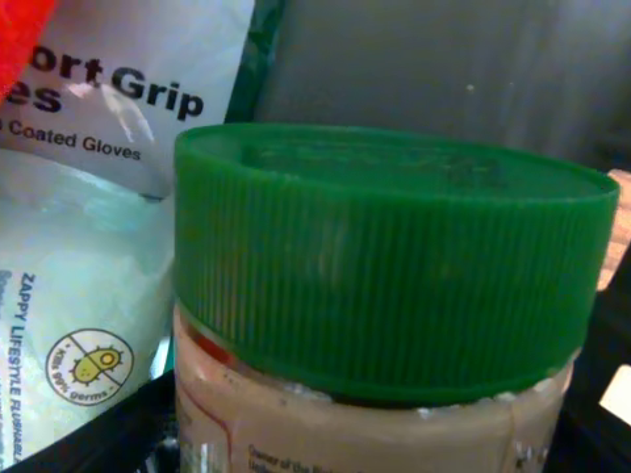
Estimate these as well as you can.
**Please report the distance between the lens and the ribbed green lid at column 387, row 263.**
Close to 49 mm.

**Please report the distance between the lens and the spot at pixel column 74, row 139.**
Close to 85 mm.

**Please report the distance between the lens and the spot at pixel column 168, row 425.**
Close to 88 mm.

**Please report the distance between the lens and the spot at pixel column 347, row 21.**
Close to 89 mm.

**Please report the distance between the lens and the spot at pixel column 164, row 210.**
Close to 82 mm.

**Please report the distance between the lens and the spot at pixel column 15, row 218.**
Close to 71 mm.

